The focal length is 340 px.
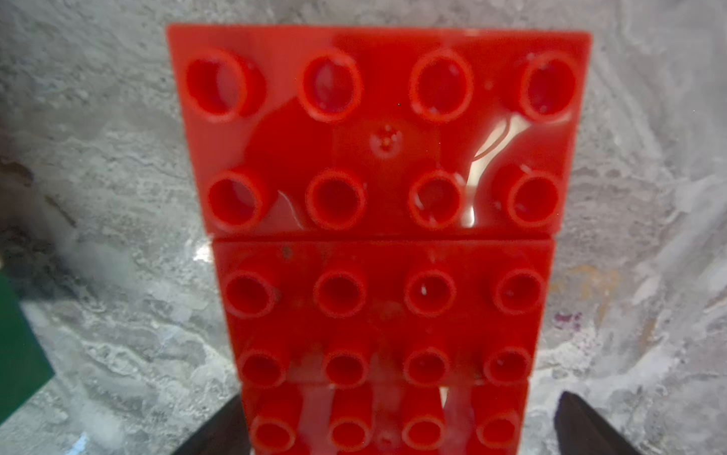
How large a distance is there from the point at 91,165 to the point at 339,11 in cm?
7.8

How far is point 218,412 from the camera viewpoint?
0.09m

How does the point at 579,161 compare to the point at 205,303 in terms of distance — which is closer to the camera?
the point at 579,161

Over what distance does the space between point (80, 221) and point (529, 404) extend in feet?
0.52

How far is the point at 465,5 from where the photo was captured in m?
0.08

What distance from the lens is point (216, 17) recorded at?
0.09 meters

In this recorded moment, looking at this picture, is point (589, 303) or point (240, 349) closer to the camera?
point (240, 349)

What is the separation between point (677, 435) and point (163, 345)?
0.20 metres

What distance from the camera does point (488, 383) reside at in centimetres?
7.0

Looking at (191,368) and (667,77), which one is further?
(191,368)

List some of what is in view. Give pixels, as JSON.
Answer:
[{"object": "red block", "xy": [378, 238]}]

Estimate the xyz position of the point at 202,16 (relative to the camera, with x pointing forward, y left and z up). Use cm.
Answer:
(8.6, 3.8, 4.7)

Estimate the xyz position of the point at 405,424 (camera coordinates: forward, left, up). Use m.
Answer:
(0.071, -0.009, -0.038)

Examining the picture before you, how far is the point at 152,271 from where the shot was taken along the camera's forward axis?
4.46 inches

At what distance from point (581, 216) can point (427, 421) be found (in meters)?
0.07

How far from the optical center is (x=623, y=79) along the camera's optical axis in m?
0.08

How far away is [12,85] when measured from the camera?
0.10 meters

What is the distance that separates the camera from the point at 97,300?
0.12 meters
